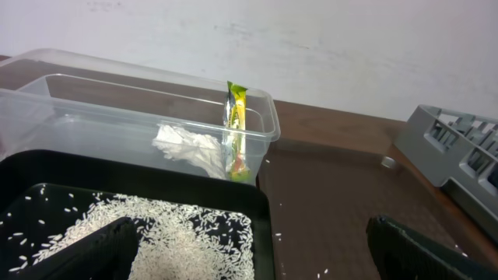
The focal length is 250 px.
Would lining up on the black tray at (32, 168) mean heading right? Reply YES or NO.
NO
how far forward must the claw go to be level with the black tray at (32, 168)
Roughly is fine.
15 centimeters along the approach axis.
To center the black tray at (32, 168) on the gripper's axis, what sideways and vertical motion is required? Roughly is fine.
It's 23 centimeters left and 7 centimeters down.
